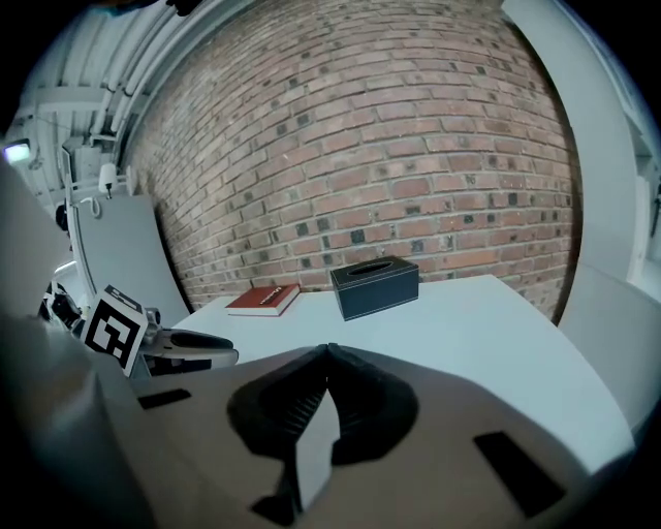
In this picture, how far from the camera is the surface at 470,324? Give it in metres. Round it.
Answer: 0.23
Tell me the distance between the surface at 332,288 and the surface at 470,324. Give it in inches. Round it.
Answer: 16
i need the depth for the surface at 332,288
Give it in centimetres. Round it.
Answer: 54
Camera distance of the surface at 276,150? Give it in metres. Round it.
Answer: 0.43
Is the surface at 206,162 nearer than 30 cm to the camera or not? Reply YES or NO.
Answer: NO
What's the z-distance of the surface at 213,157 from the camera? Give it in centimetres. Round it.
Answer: 48
